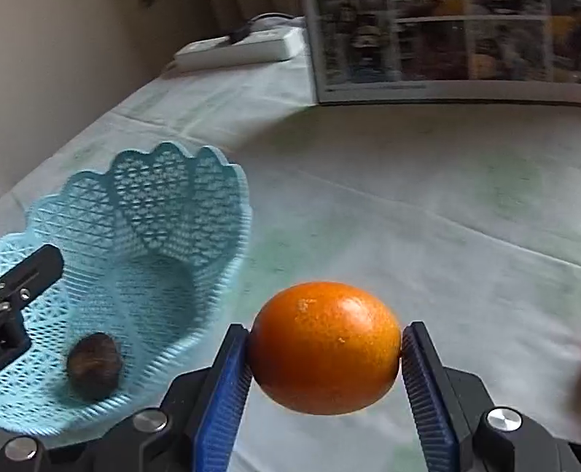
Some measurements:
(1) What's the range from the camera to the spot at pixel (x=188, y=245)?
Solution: 0.297 meters
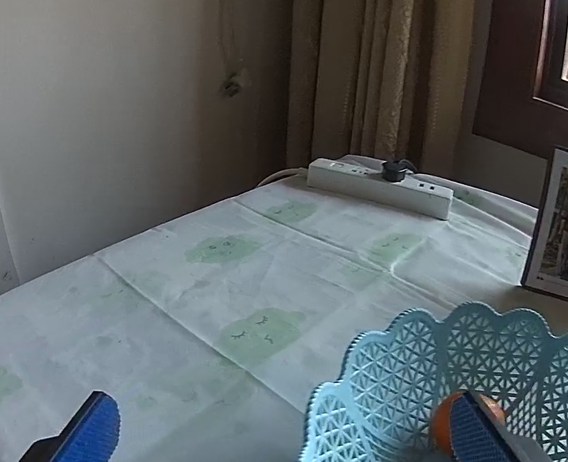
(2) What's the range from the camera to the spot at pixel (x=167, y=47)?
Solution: 0.649 meters
